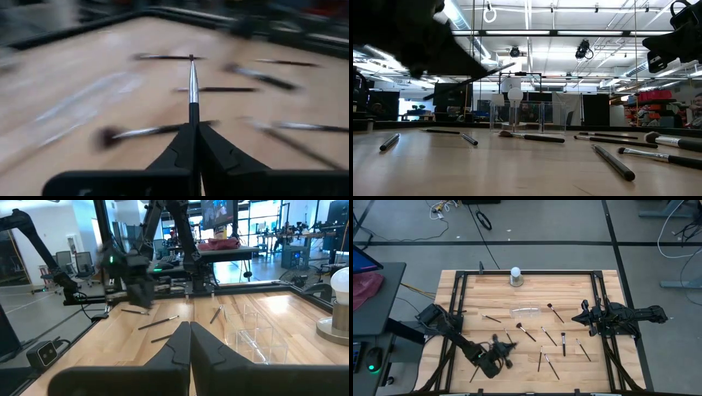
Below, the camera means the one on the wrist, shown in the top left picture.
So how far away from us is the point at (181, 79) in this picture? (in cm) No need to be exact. 35
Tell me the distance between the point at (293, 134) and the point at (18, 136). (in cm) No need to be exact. 34
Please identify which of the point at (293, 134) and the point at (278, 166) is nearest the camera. point at (278, 166)
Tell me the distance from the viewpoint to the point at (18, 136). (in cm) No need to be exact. 23
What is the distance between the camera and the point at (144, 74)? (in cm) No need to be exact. 36
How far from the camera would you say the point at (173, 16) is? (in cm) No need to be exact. 65
